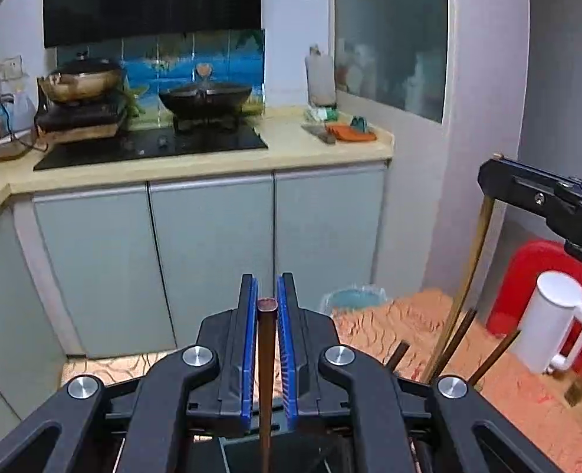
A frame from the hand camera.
(1) how much deeper in the frame is the white jug at 558,319 than the dark utensil holder at 298,467
[A] 547 mm [B] 797 mm [C] 1161 mm [D] 376 mm
Solution: D
(2) Camera distance of the table at 410,319?
[A] 2033 mm [B] 1089 mm [C] 583 mm
Solution: C
(3) what depth is the spot at 454,277 at
[A] 1097 mm [B] 422 mm [C] 262 mm [D] 681 mm
Solution: A
(4) Could you estimate how far the spot at 313,44 is from the camera?
[A] 896 mm [B] 3548 mm [C] 1417 mm [D] 2243 mm
Solution: C
(5) Determine whether the spot at 49,138 or the spot at 165,33 is closer to the camera.
[A] the spot at 49,138 [B] the spot at 165,33
Solution: A
